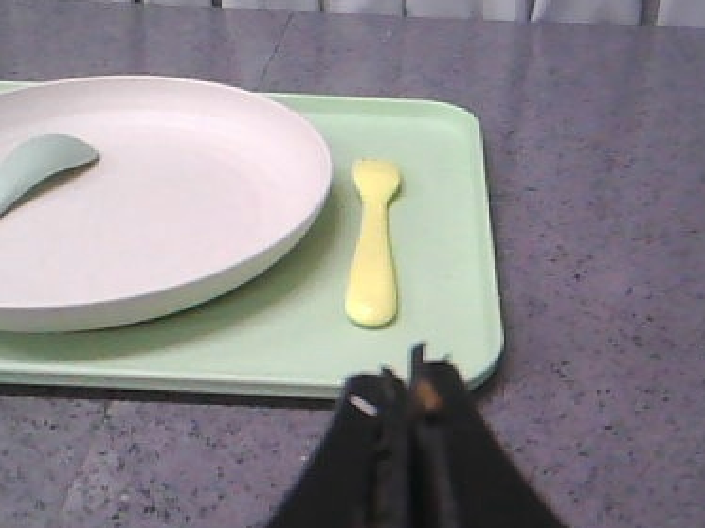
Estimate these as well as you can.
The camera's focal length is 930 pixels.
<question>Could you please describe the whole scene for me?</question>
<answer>A pale green tray rests on a speckled grey-purple surface, holding a large pale pink plate and a yellow utensil to its right. A grey-green utensil with a rounded end lies on the plate. The dark tips of a gripper reach in from the bottom of the view.</answer>
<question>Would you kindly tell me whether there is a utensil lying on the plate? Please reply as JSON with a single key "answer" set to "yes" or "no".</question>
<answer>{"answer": "yes"}</answer>
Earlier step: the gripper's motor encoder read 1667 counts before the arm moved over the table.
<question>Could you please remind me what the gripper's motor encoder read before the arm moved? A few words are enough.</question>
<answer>1667 counts</answer>
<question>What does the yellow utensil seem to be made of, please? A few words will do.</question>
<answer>It looks like plastic.</answer>
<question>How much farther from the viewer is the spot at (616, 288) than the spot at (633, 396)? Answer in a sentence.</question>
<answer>Depth-wise, the spot at (616, 288) exceeds the spot at (633, 396) by 5.9 cm.</answer>
